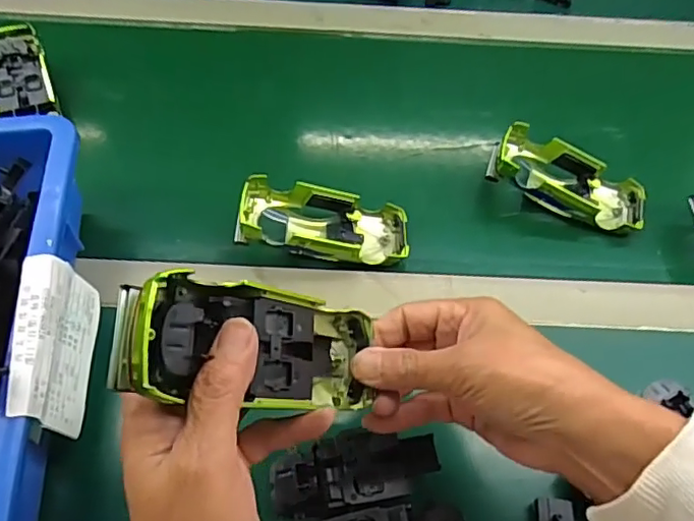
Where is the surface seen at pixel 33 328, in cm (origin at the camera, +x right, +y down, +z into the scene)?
(-17.8, 3.8, 32.4)

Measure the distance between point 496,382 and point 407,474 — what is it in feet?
0.36

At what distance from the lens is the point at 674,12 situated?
77.9 centimetres

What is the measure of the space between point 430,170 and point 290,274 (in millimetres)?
168

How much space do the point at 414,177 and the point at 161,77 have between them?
0.961ft

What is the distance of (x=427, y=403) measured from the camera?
317 millimetres

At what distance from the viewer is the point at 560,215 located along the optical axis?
48.9 cm

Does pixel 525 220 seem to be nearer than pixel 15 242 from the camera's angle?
No

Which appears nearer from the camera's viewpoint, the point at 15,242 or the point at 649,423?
the point at 649,423

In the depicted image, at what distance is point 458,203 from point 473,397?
0.27 meters

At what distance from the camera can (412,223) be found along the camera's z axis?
1.661 ft

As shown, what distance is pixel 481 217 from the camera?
0.51m

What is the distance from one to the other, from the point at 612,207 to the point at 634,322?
0.12 meters

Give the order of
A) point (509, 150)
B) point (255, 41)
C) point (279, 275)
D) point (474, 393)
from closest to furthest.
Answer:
point (474, 393) < point (279, 275) < point (509, 150) < point (255, 41)

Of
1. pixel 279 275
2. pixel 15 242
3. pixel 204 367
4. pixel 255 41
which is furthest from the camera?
pixel 255 41

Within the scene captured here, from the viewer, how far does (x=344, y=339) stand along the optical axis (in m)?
0.31

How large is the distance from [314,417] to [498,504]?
174mm

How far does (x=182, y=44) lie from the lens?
0.61 m

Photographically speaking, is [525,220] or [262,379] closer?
[262,379]

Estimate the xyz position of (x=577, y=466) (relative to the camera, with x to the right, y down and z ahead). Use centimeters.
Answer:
(10.6, 9.4, 26.1)

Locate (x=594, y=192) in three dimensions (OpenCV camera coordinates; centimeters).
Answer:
(22.1, -6.0, 50.9)

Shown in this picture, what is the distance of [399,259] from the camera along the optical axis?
450mm

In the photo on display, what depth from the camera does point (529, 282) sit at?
1.443 feet
